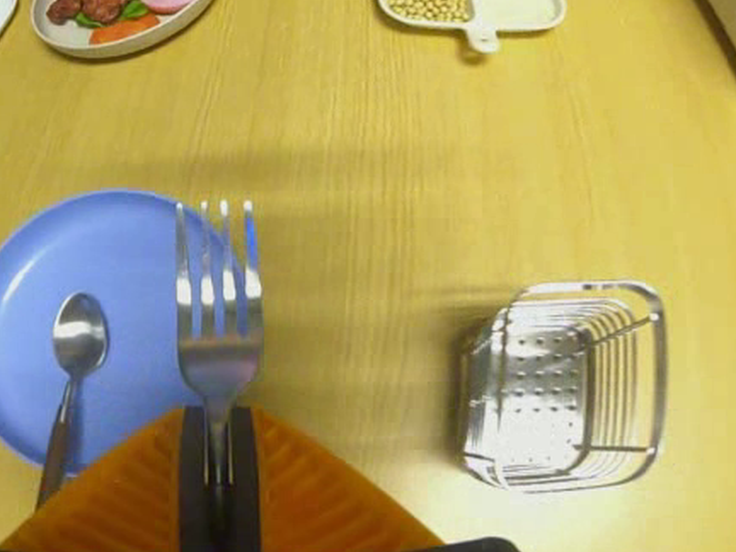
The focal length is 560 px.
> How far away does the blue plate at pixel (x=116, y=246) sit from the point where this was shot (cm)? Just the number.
34.4
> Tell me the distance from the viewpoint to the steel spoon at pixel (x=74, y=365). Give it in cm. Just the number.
31.2
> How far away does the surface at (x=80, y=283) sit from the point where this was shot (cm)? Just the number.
33.7
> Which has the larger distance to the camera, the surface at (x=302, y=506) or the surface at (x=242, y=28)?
surface at (x=242, y=28)
